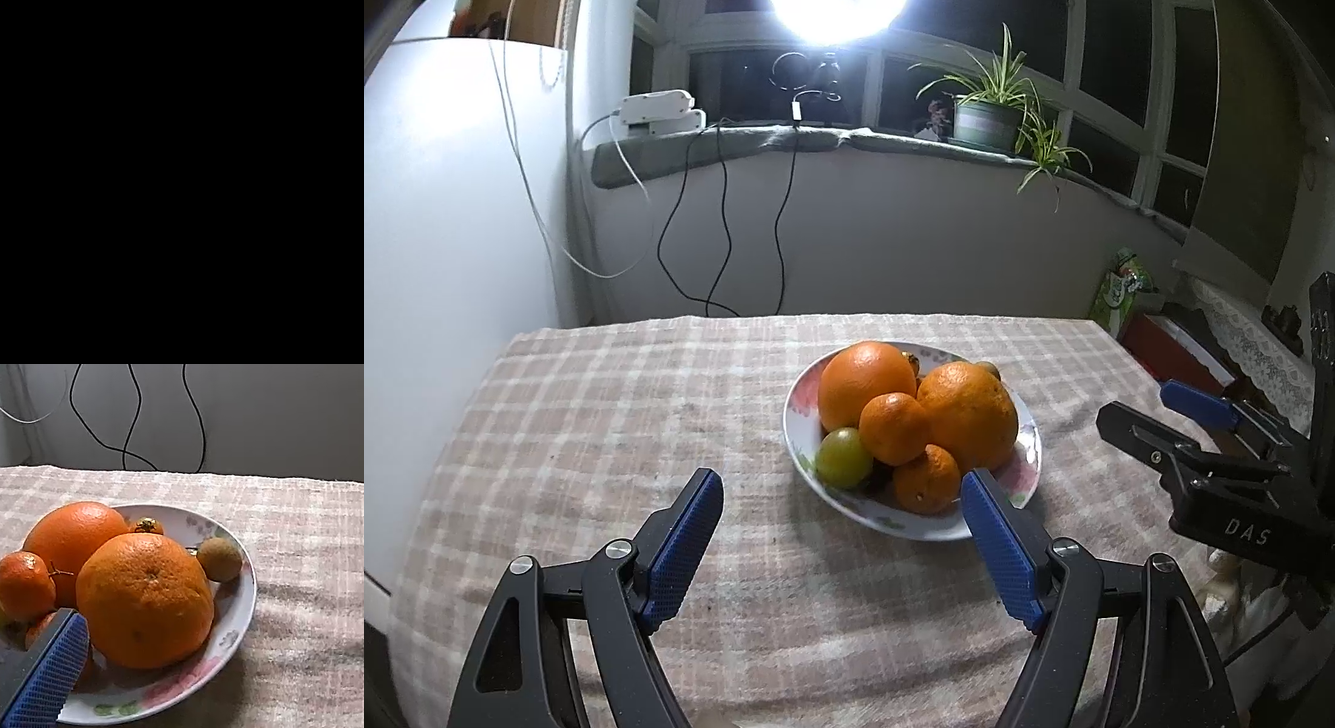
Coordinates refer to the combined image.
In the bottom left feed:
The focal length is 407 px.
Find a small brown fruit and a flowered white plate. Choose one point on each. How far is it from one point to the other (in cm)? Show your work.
Small brown fruit: pixel (220, 559), depth ≈ 23.1 cm
Flowered white plate: pixel (237, 618), depth ≈ 21.3 cm
Offset across the image ≈ 3.2 cm
Depth offset = 23.1 - 21.3 = 1.8 cm
Straight-line distance = √(offset across the image² + depth offset²) = √(3.2² + 1.8²) = 3.7 cm
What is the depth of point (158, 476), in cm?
40.9
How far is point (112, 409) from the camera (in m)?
0.657
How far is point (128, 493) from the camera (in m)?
0.383
